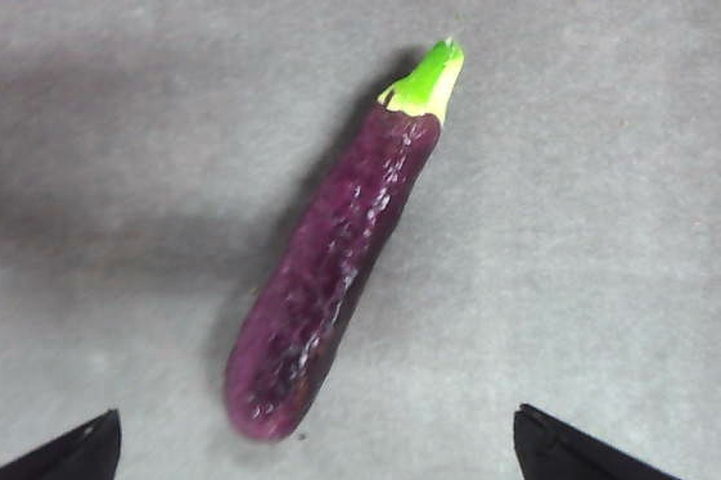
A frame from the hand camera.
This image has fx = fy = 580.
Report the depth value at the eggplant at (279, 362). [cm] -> 23.0 cm.
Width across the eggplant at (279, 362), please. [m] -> 0.034 m.
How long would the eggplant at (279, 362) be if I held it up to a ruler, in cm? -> 16.1 cm.
